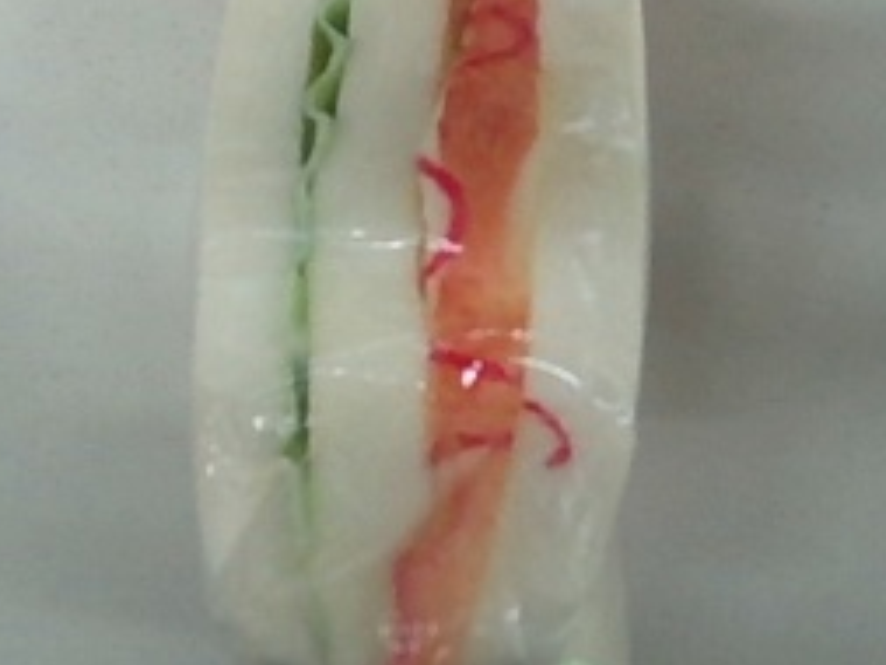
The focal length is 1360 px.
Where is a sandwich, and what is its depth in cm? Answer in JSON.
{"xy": [418, 365], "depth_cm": 13.5}
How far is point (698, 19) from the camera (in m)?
0.219
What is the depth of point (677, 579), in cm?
25.4
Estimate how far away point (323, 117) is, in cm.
14.9
